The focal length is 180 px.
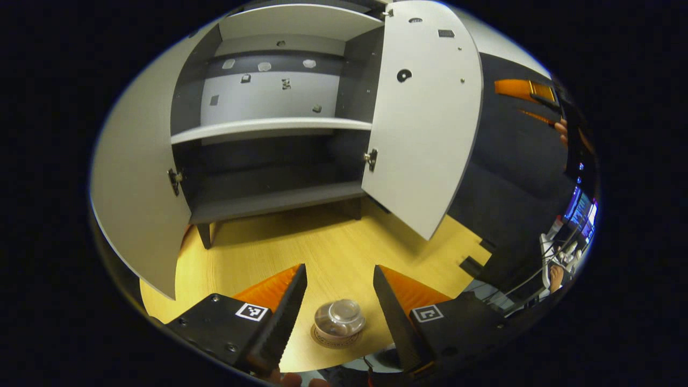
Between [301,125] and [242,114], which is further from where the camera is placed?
[242,114]

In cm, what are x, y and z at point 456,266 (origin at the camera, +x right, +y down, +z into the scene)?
(29.1, 20.5, 34.4)

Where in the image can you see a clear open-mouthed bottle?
(339, 318)

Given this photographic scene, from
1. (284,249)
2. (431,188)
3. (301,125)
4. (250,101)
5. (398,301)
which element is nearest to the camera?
(398,301)

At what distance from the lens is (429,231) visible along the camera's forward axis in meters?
0.264

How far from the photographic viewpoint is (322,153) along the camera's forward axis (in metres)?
0.593

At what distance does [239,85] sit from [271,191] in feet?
1.402

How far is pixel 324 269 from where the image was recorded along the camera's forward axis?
0.328m

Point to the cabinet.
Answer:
(279, 123)

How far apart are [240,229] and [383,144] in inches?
16.76

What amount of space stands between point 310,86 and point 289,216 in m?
0.501

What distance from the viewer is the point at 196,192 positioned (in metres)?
0.319

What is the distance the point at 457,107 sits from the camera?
0.599ft

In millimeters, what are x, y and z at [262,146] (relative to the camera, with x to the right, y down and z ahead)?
(-261, -183, 484)

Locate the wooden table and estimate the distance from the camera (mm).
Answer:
(322, 252), 368 mm

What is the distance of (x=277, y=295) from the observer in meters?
0.087

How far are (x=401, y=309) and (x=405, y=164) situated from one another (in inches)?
10.90

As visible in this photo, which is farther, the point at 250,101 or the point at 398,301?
the point at 250,101

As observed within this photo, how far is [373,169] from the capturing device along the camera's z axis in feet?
1.252

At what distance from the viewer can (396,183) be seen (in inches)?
12.86
